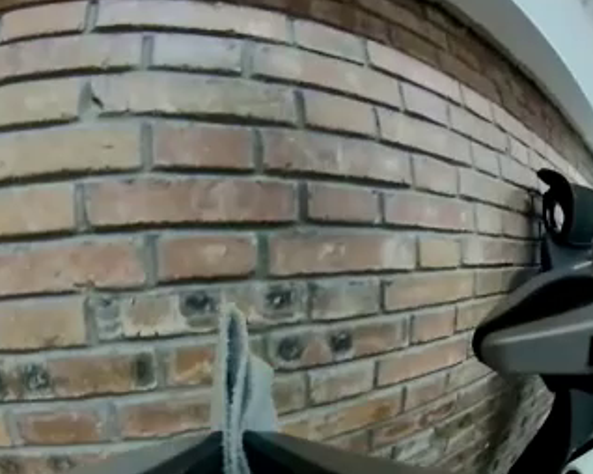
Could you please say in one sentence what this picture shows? It shows a weathered brick wall seen through a wide-angle lens, with a pale, cloth-like item at the bottom and black and grey mechanical parts at the right edge.
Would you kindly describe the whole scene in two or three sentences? A wall of reddish-brown and tan bricks with grey mortar fills most of the view, curving with the lens, and a few bricks in the lower left have dark round marks. A pale, fabric-like item stands up at the bottom near some dark parts, while a black and grey mechanical piece reaches in from the right. A plain white surface is visible in the top right corner.
Depth order question: does pixel (454, 361) come after pixel (94, 473) going away from the camera? True or false? true
How far from the camera would you say pixel (260, 96) is? [millimeters] Digits only. 322
